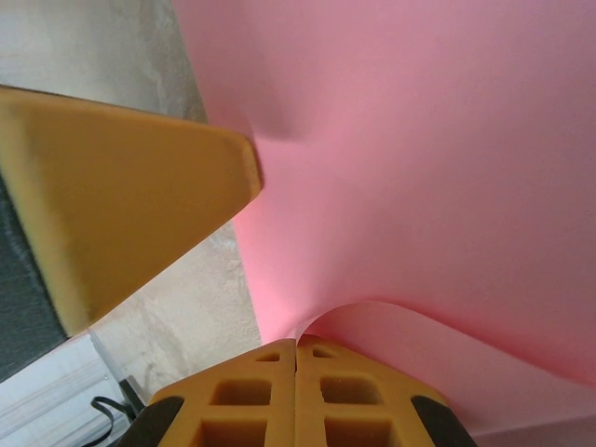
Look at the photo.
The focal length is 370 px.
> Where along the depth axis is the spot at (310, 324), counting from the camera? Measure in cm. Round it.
roughly 9 cm
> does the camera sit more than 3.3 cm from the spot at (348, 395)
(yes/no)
yes
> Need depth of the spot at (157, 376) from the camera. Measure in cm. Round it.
roughly 30 cm
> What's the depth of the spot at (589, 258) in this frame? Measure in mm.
roughly 47 mm
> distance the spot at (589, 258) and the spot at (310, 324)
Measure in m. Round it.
roughly 0.06 m
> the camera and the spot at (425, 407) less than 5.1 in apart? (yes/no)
yes
